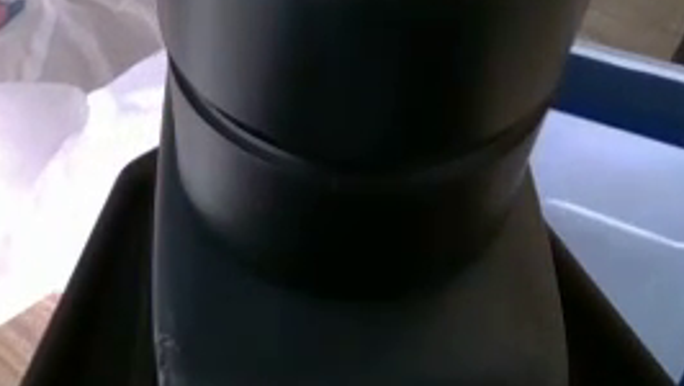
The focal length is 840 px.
Comparing pixel 633,24 with pixel 225,317, the nearer to the camera is pixel 225,317.
Pixel 633,24 and pixel 225,317 sit about 8 inches from each other.
The scene depth at pixel 212,171 is 3 inches.
Pixel 263,379 appears at a camera distance of 3 inches.
